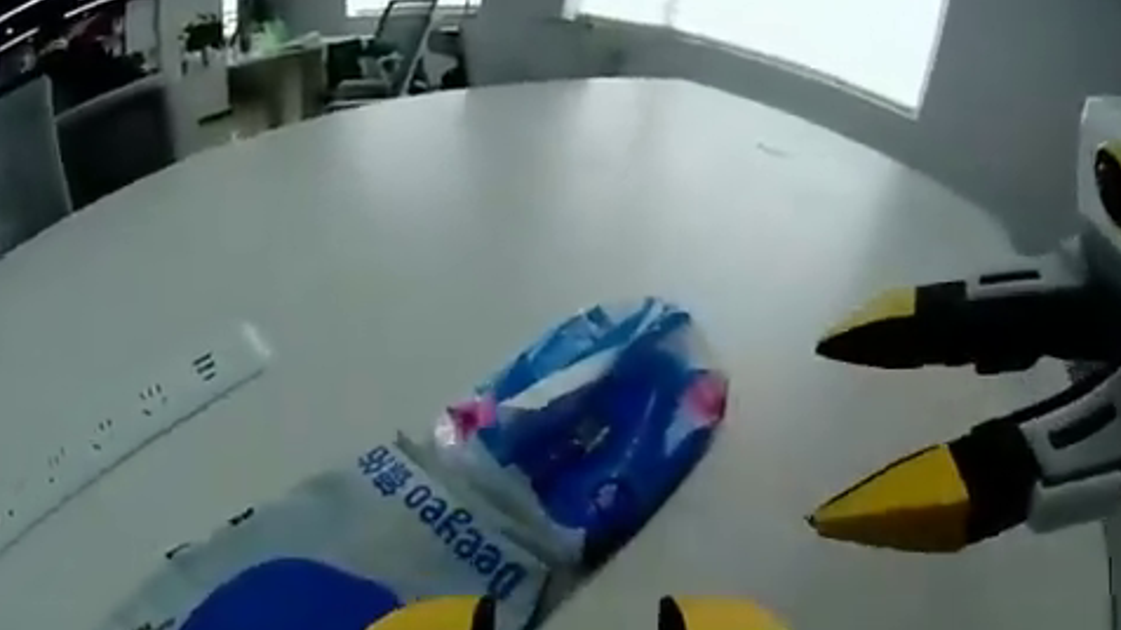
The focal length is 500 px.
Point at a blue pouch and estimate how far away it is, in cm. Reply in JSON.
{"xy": [605, 412], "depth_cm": 22.5}
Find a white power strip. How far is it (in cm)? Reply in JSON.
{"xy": [182, 377], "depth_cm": 23.9}
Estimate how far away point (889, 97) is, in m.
1.569
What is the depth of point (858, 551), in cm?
20.9
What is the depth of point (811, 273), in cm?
41.0
